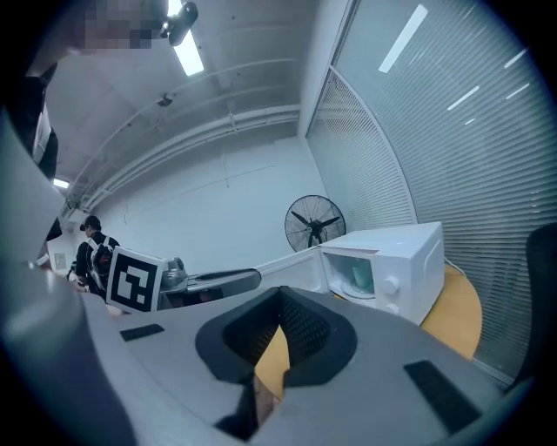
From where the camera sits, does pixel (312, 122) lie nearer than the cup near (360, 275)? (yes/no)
no
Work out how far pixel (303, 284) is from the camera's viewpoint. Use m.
about 0.57 m
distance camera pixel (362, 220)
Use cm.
about 113 cm
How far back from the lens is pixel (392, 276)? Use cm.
about 23 cm
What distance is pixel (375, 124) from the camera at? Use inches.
about 26 in
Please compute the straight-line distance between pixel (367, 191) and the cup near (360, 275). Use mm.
about 784 mm
